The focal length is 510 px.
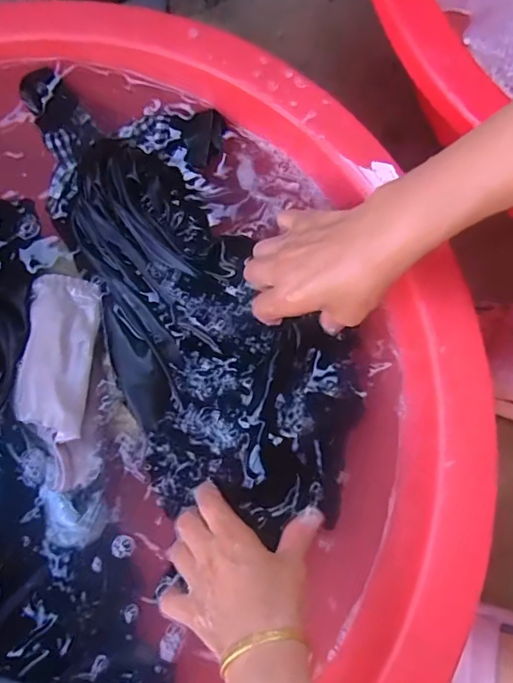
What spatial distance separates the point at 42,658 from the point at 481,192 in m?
0.429

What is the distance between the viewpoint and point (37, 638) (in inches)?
14.76

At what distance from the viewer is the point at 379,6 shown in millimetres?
401

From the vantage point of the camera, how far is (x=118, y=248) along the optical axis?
16.56 inches

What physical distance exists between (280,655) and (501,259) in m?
0.405

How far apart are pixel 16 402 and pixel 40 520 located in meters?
0.094

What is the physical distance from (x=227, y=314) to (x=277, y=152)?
15.0 cm

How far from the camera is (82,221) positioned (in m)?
0.425

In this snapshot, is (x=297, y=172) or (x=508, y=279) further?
(x=508, y=279)

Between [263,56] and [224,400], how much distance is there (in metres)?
0.279

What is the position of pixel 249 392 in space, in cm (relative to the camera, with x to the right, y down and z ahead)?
(-0.5, 4.0, 40.1)

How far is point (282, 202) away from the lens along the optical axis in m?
0.423

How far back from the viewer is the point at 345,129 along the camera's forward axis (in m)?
0.391

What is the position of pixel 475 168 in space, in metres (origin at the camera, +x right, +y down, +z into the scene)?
(0.118, -0.093, 0.272)

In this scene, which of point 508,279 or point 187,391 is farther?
point 508,279

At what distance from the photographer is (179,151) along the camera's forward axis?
44.2 cm

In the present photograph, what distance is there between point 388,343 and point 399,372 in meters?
0.025

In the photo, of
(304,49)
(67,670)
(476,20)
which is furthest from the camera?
(304,49)

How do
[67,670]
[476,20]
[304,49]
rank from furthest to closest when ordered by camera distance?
[304,49] → [476,20] → [67,670]

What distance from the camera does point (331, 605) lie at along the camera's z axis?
37.5 cm

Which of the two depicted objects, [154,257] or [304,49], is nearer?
[154,257]

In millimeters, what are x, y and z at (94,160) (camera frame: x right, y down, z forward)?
(-137, -153, 427)

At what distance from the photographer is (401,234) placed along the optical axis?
11.85 inches
